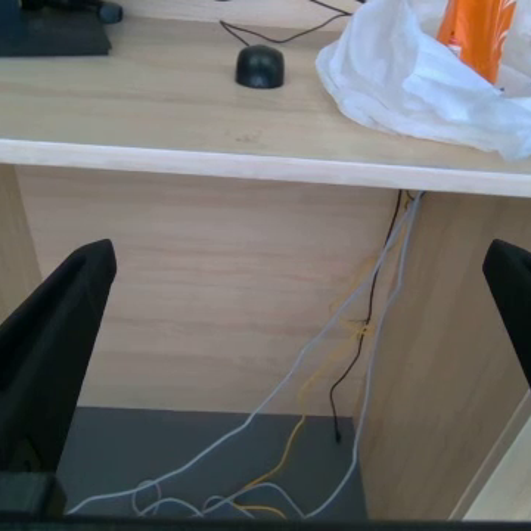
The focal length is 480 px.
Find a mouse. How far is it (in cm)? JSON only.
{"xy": [260, 65], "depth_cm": 48.7}
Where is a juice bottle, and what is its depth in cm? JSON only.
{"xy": [475, 30], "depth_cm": 44.4}
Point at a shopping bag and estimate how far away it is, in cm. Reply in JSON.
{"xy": [490, 89], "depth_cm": 31.7}
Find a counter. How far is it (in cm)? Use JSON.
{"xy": [92, 140], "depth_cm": 37.6}
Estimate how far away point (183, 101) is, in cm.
45.1
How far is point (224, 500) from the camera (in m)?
1.113
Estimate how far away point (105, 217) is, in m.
0.918
